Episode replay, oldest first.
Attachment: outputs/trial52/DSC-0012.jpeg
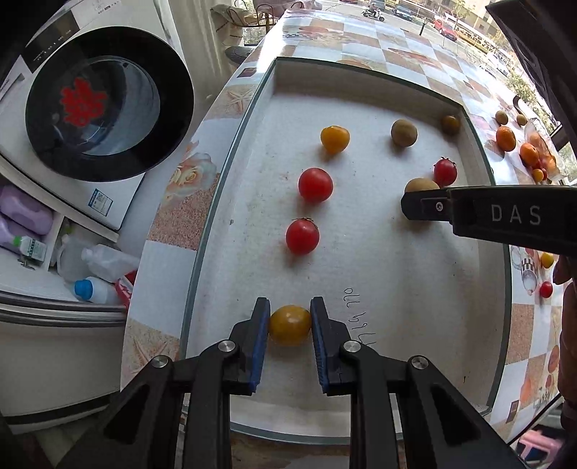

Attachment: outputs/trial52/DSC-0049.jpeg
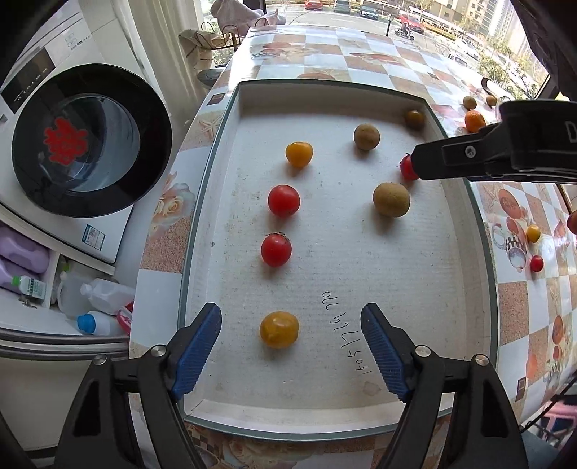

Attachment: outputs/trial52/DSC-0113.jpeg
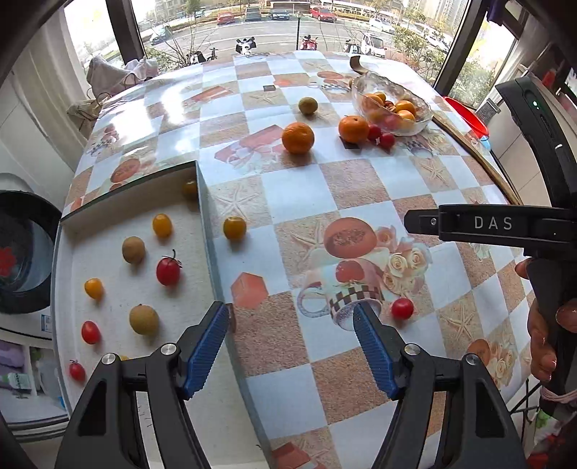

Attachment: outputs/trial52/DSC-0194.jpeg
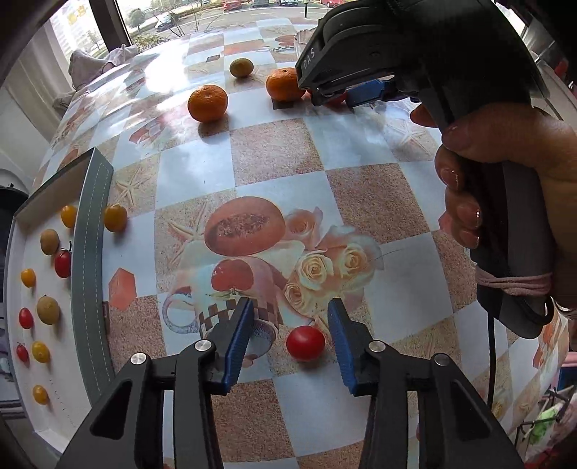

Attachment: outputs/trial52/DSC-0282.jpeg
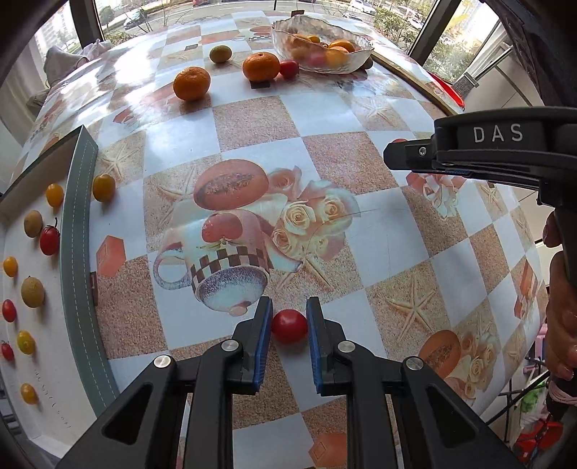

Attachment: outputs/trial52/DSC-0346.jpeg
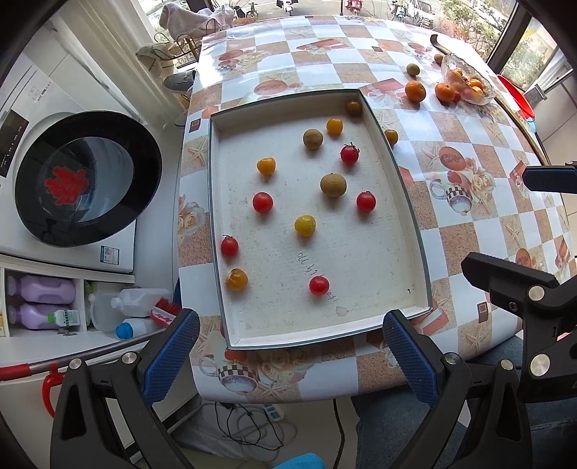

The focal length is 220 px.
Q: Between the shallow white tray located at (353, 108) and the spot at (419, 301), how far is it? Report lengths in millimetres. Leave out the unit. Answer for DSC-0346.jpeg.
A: 256
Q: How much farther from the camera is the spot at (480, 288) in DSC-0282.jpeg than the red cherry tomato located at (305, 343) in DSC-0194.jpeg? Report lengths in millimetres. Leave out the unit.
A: 46
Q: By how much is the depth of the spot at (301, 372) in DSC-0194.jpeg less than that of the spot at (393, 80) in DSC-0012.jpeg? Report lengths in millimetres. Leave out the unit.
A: 45
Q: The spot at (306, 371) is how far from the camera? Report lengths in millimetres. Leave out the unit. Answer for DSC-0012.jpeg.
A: 118
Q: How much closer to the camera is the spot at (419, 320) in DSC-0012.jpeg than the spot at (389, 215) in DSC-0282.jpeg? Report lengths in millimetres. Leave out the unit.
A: 31
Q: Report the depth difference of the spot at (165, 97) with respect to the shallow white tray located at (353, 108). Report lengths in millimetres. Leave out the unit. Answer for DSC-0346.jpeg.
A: 545
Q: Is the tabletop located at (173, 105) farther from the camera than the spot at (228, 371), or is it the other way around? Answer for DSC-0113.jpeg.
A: tabletop located at (173, 105)
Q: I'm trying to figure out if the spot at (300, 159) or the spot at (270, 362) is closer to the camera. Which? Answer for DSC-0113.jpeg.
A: spot at (270, 362)
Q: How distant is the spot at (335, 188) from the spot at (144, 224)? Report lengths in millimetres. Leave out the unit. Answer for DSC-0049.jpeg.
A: 882
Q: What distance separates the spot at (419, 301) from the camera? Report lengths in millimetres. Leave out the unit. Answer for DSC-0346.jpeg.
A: 209
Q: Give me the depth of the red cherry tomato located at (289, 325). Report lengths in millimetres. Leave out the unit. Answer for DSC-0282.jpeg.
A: 109
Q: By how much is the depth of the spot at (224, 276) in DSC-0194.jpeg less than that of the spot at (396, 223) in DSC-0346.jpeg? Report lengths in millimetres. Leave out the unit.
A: 103
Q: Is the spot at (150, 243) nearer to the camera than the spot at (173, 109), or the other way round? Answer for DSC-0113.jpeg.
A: spot at (150, 243)
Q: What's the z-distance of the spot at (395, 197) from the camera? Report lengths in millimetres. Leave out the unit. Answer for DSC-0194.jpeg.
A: 150
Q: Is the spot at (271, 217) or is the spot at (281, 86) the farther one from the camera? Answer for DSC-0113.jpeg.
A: spot at (281, 86)
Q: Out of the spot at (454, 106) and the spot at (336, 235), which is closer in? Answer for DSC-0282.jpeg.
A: spot at (336, 235)
